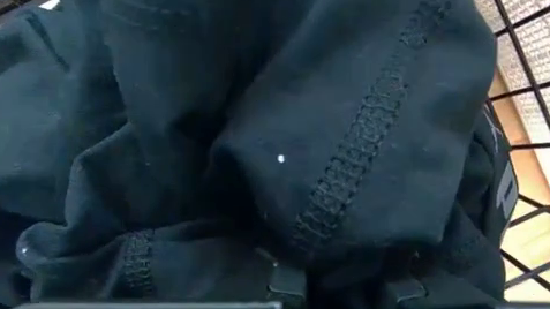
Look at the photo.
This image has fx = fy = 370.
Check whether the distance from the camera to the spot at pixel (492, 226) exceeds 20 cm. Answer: no
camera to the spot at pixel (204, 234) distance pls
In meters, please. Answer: 0.104 m
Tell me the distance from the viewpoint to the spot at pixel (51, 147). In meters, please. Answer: 0.122 m
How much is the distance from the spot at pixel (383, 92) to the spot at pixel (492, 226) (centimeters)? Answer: 6.1 cm
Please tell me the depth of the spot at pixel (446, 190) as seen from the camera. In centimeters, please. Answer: 8.9 cm
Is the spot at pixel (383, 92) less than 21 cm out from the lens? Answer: yes
